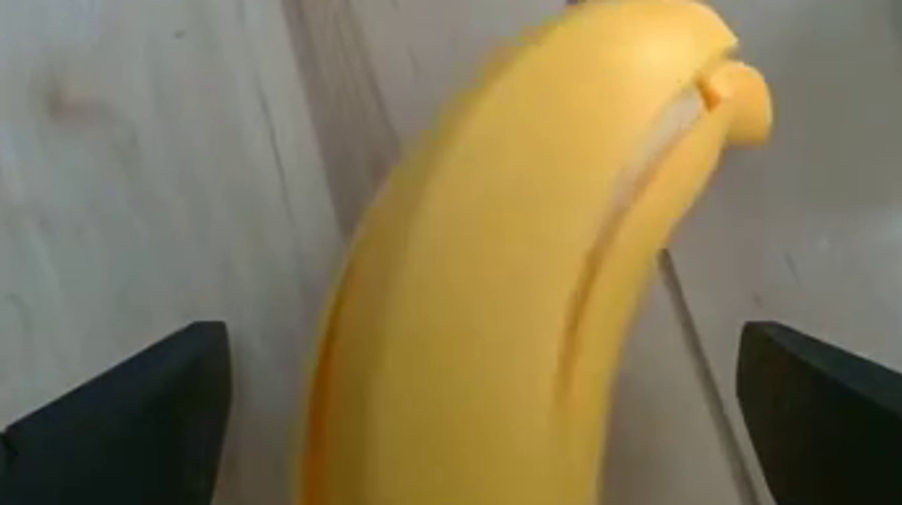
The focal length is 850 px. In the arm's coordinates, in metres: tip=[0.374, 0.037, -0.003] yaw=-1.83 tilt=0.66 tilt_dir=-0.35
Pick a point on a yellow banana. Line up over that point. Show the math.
Yellow banana: pixel (532, 200)
Where the gripper would land: (509, 358)
Offset right in the image ≈ -0.001 m
Offset up in the image ≈ 0.013 m
Image right, in the arm's axes = (cos(yaw), sin(yaw)) = (cos(-1.83), sin(-1.83)) = (-0.256, -0.967)
Image up, in the arm's axes = (-sin(yaw), cos(yaw)) = (0.967, -0.256)
Move = offset right * image right + offset up * image up = -0.001 * (-0.256, -0.967) + 0.013 * (0.967, -0.256) = (0.013, -0.002) m
Goal = tip + move = (0.374, 0.037) + (0.013, -0.002) = (0.387, 0.035) m
Distance to move = sqrt(0.013^2 + (-0.002)^2) = 0.013 m
Already lined up (within 0.02 m)? 0.013 < 0.02, so yes
